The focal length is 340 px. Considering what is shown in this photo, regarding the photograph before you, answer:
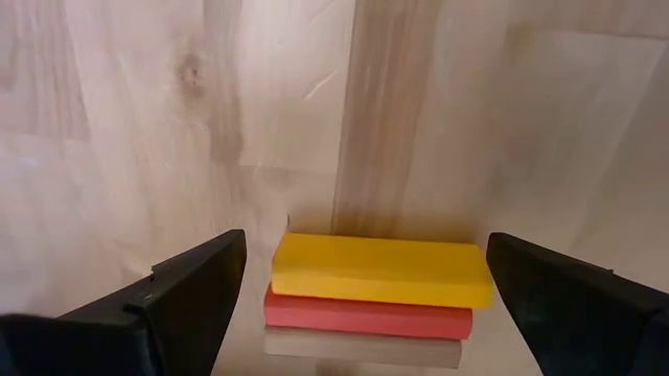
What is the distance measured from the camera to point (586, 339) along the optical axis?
6.7 centimetres

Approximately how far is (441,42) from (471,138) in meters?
0.035

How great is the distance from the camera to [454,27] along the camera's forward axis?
10.8 cm

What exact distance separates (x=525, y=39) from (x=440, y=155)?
0.149 feet

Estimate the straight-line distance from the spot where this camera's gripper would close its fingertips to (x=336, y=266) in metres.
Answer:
0.019

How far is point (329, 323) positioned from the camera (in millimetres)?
130

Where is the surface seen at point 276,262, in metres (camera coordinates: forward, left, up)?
(0.124, 0.022, -0.026)

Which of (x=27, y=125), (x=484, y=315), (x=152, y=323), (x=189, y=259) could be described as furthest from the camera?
(x=484, y=315)

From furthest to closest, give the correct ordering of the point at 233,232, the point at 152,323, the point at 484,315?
the point at 484,315, the point at 233,232, the point at 152,323

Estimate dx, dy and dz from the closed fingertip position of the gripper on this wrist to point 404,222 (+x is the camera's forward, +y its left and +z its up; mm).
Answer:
(28, -17, 6)

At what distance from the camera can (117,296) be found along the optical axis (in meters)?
0.064

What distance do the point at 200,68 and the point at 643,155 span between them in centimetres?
16.2

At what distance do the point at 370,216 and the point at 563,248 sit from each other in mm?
82

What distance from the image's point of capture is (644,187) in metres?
0.126

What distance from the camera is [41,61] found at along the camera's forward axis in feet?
0.391

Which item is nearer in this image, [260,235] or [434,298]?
[434,298]

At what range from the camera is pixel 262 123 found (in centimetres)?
12.4

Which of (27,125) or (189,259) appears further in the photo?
(27,125)

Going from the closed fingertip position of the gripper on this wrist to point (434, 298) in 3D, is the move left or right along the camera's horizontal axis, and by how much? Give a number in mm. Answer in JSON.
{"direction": "right", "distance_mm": 25}

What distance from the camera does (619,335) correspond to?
61 mm

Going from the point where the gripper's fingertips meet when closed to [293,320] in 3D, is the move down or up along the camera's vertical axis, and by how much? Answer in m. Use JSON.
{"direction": "down", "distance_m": 0.030}

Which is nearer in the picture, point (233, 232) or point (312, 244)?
point (233, 232)

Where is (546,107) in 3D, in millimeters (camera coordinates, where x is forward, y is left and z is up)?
(116, -72, 29)

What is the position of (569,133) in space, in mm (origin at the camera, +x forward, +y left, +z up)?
(120, -83, 21)

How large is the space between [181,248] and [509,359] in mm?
166

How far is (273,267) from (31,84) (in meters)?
0.111

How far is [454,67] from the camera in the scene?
113mm
